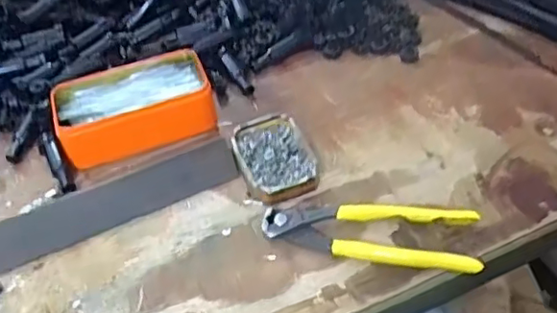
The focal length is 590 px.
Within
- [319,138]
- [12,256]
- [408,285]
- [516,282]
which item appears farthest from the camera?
[516,282]

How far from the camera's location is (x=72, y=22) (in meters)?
0.658

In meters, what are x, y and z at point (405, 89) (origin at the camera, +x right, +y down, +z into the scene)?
(0.124, -0.065, 0.575)

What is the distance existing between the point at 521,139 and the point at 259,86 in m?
0.256

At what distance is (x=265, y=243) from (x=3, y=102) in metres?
0.318

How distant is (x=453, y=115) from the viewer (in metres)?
0.543

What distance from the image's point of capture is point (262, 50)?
0.628 m

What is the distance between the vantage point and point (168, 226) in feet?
1.616

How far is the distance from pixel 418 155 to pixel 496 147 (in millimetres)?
68

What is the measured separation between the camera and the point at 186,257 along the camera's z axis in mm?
471

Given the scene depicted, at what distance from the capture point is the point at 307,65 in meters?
0.621

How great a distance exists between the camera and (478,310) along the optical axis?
2.579 ft

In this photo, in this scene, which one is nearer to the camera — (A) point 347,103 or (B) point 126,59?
(A) point 347,103

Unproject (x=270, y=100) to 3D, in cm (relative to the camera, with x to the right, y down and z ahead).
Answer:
(-0.8, -5.6, 59.1)

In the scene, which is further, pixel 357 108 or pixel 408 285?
pixel 357 108

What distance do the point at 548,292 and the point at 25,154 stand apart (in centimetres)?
86.6

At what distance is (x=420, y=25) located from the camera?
25.37 inches

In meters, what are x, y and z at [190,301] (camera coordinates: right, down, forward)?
(-0.066, 0.109, 0.443)

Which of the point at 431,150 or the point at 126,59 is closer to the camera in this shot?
the point at 431,150

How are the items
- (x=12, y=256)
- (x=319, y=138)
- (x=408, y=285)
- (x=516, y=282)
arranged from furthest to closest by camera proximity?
(x=516, y=282), (x=319, y=138), (x=12, y=256), (x=408, y=285)

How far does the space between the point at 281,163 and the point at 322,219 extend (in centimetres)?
6.8

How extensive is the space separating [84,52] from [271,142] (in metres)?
0.244

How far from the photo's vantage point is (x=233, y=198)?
19.95 inches
